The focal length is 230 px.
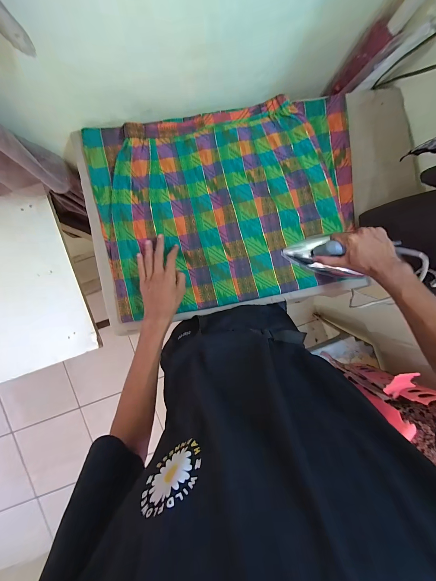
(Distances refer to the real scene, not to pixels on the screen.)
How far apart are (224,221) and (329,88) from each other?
1.702 feet

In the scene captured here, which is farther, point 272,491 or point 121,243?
point 121,243

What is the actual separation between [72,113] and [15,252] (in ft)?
1.50

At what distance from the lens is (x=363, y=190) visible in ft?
1.84

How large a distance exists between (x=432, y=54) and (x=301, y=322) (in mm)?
1166

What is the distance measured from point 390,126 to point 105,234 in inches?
28.01

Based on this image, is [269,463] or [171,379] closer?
[269,463]

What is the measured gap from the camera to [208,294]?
0.54m

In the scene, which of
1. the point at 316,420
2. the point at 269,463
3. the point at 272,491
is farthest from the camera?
the point at 316,420

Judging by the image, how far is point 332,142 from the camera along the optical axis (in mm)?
551

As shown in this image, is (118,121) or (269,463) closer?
(269,463)

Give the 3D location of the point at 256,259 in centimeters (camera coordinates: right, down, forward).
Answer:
(9.1, -7.3, 54.7)

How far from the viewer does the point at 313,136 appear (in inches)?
21.06

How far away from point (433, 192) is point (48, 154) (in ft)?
2.62

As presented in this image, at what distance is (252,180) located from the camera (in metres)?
0.54

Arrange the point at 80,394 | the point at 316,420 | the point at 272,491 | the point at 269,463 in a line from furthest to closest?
the point at 80,394 → the point at 316,420 → the point at 269,463 → the point at 272,491

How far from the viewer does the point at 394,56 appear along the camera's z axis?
50.1 centimetres

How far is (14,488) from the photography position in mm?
1410

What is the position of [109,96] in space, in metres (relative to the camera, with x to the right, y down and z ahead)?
(-0.236, -0.420, 0.503)

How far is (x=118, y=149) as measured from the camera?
20.98 inches

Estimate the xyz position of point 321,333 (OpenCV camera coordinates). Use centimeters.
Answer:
(63.0, 25.9, 141.3)

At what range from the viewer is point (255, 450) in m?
0.20

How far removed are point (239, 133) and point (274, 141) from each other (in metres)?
0.08
